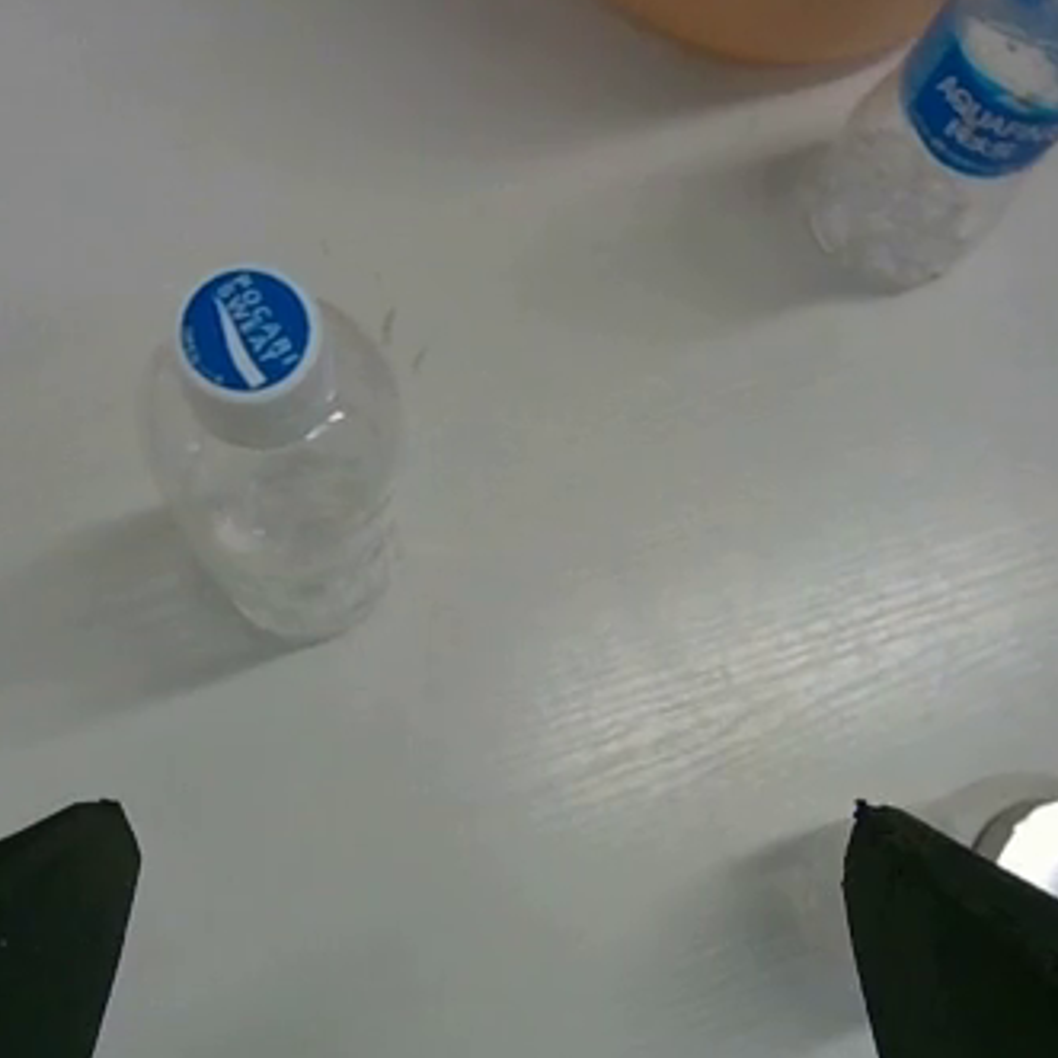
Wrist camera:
From this photo, how wide is the white cap (inches)? Answer in a sentence. -> I'd put it at 1.1 inches.
In this picture, how far from the camera is the blue-capped bottle at pixel column 270, row 391 (inches)? Answer in a sentence. -> It's 9.5 inches away.
